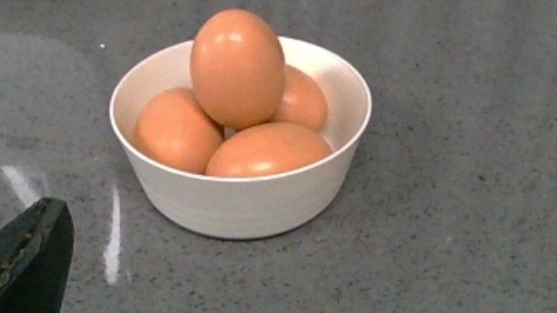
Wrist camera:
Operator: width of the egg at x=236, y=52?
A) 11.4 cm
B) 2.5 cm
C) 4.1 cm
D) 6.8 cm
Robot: C)
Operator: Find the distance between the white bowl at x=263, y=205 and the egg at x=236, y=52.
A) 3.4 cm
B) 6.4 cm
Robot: B)
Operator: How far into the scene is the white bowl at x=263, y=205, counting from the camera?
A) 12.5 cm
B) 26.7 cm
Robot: B)
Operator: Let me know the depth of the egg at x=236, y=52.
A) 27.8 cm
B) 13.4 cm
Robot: A)
